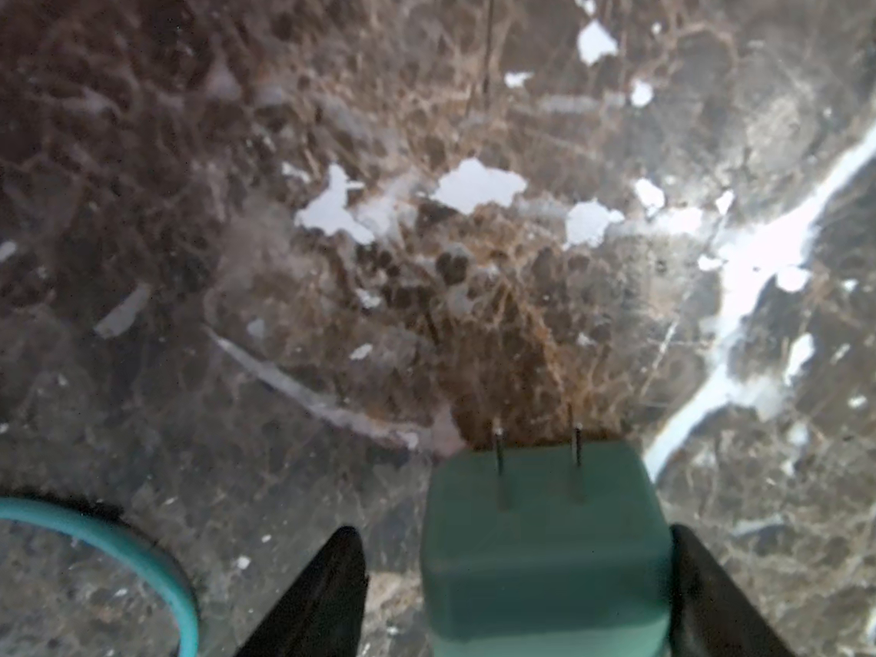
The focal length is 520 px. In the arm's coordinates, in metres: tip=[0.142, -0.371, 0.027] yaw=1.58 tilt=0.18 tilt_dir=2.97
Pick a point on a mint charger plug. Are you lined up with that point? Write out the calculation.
Mint charger plug: at (542, 593)
Spot straight below the gripper: (508, 552)
Offset right in the image ≈ 0.005 m
Offset up in the image ≈ 0.005 m (measured parallel to the ground, though from here the point appears below the landing spot)
Image right, in the arm's axes = (cos(yaw), sin(yaw)) = (cos(1.58), sin(1.58)) = (-0.009, 1.000)
Image up, in the arm's axes = (-sin(yaw), cos(yaw)) = (-1.000, -0.009)
Move = offset right × image right + offset up × image up = 0.005 × (-0.009, 1.000) + 0.005 × (-1.000, -0.009) = (-0.005, 0.005) m
New position = tip + move = (0.142, -0.371) + (-0.005, 0.005) = (0.137, -0.366) m
Length of the move = √((-0.005)² + 0.005²) = 0.007 m
Lined up (within 0.02 m)? 0.007 < 0.02, so yes
